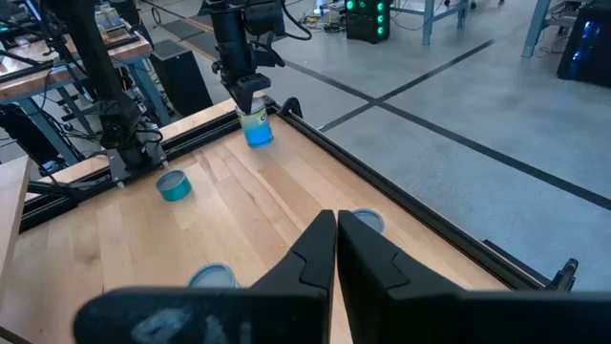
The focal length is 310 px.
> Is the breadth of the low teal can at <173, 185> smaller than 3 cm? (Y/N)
N.
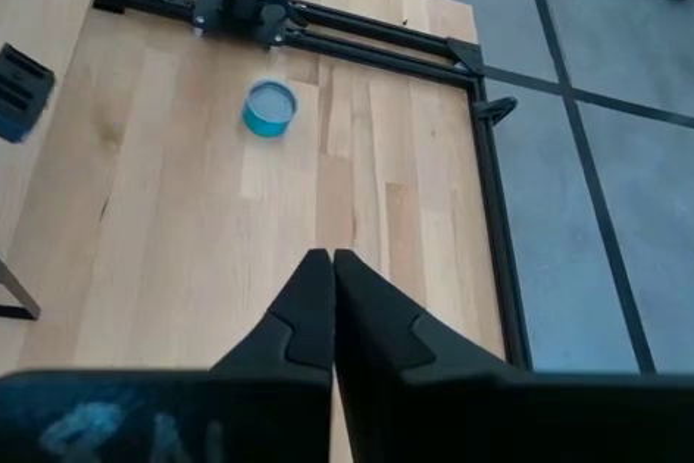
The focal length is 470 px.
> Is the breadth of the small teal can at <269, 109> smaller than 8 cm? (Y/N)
Y.
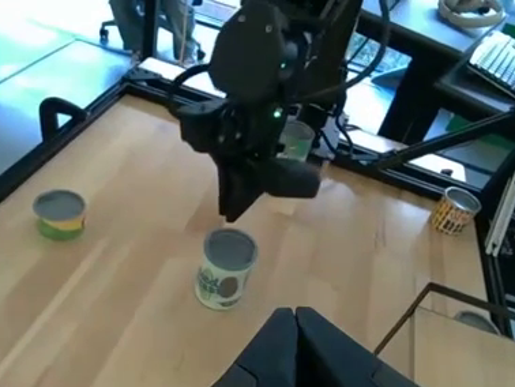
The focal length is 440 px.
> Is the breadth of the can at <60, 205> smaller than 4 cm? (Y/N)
N.
